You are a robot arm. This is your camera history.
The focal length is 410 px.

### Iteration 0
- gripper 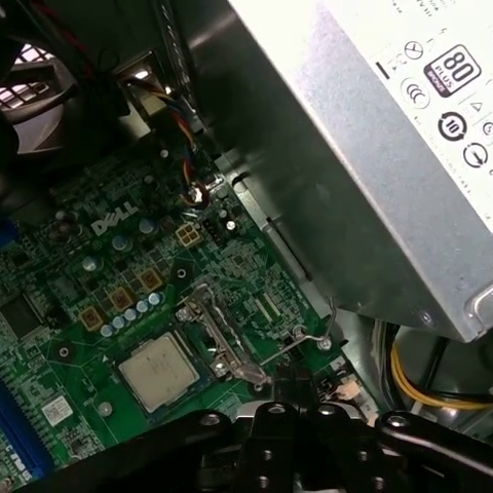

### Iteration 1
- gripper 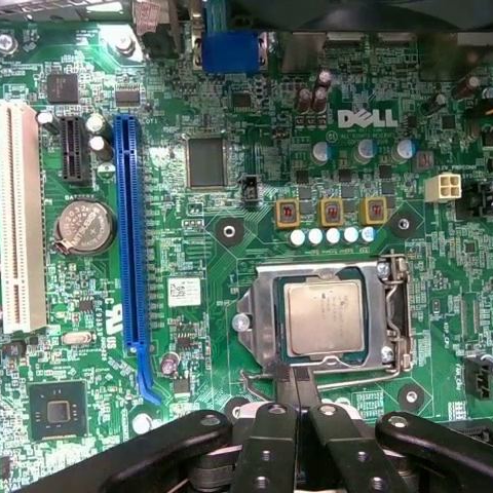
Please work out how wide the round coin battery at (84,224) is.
2.3 centimetres
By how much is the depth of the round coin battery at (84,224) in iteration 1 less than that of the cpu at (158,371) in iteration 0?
5.5 centimetres
